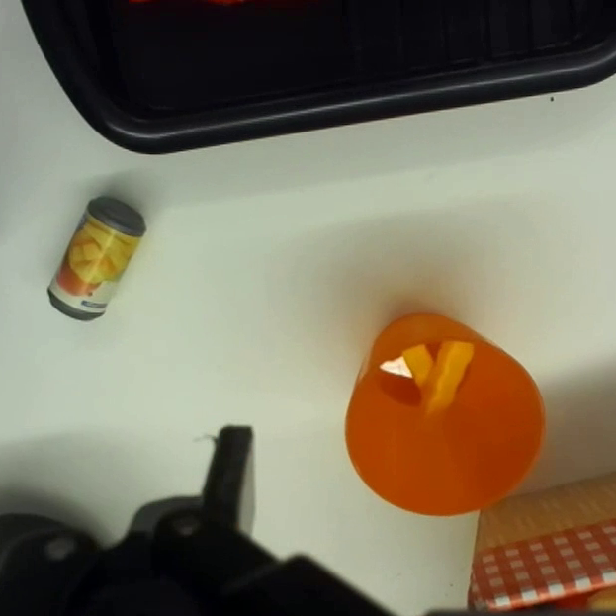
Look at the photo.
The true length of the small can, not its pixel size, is two inches.
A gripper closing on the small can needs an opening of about one inch.
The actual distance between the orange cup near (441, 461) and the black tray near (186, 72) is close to eight inches.
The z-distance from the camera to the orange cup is thirteen inches.
